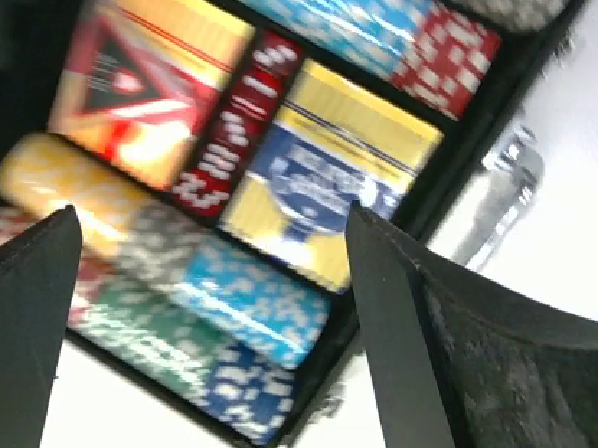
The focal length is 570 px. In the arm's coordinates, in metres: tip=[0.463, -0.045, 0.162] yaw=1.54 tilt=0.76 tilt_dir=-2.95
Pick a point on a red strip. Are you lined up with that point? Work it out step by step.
Red strip: pixel (239, 121)
Where the gripper would land, going straight down: (274, 153)
Error right in the image ≈ -0.017 m
Error up in the image ≈ 0.013 m
Image right, in the arm's axes = (cos(yaw), sin(yaw)) = (cos(1.54), sin(1.54)) = (0.031, 1.000)
Image up, in the arm's axes = (-sin(yaw), cos(yaw)) = (-1.000, 0.031)
Move = error right * image right + error up * image up = -0.017 * (0.031, 1.000) + 0.013 * (-1.000, 0.031) = (-0.014, -0.017) m
New position = tip + move = (0.463, -0.045) + (-0.014, -0.017) = (0.449, -0.062) m
Distance to move = sqrt((-0.014)^2 + (-0.017)^2) = 0.022 m
Lined up (within 0.02 m)? 0.022 >= 0.02, so no
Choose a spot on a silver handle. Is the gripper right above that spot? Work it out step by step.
Silver handle: pixel (516, 208)
Where the gripper would land, going straight down: (274, 153)
Error right in the image ≈ 0.113 m
Error up in the image ≈ -0.029 m
Image right, in the arm's axes = (cos(yaw), sin(yaw)) = (cos(1.54), sin(1.54)) = (0.031, 1.000)
Image up, in the arm's axes = (-sin(yaw), cos(yaw)) = (-1.000, 0.031)
Move = error right * image right + error up * image up = 0.113 * (0.031, 1.000) + (-0.029) * (-1.000, 0.031) = (0.033, 0.112) m
New position = tip + move = (0.463, -0.045) + (0.033, 0.112) = (0.496, 0.067) m
Distance to move = sqrt(0.033^2 + 0.112^2) = 0.117 m
Lined up (within 0.02 m)? 0.117 >= 0.02, so no
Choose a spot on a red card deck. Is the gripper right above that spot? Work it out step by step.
Red card deck: pixel (153, 78)
Where the gripper would land, going straight down: (274, 153)
Error right in the image ≈ -0.057 m
Error up in the image ≈ 0.035 m
Image right, in the arm's axes = (cos(yaw), sin(yaw)) = (cos(1.54), sin(1.54)) = (0.031, 1.000)
Image up, in the arm's axes = (-sin(yaw), cos(yaw)) = (-1.000, 0.031)
Move = error right * image right + error up * image up = -0.057 * (0.031, 1.000) + 0.035 * (-1.000, 0.031) = (-0.037, -0.056) m
New position = tip + move = (0.463, -0.045) + (-0.037, -0.056) = (0.426, -0.101) m
Distance to move = sqrt((-0.037)^2 + (-0.056)^2) = 0.067 m
Lined up (within 0.02 m)? 0.067 >= 0.02, so no
